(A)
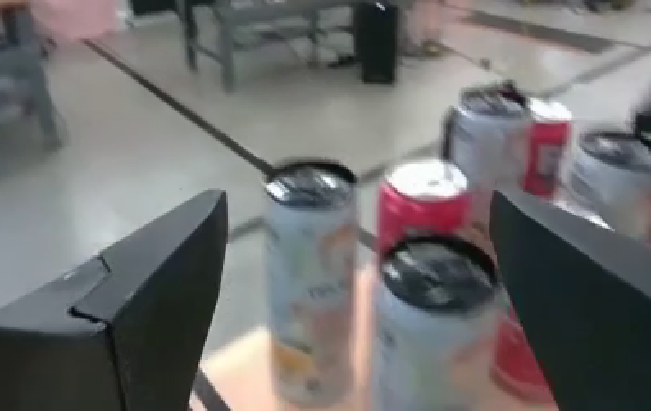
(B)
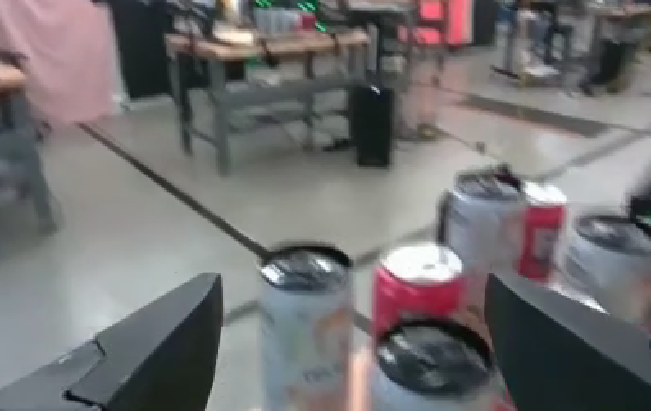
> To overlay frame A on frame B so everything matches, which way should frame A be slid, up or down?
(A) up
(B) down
B
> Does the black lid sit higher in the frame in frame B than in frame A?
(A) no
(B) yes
A
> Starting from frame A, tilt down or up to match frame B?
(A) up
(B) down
A
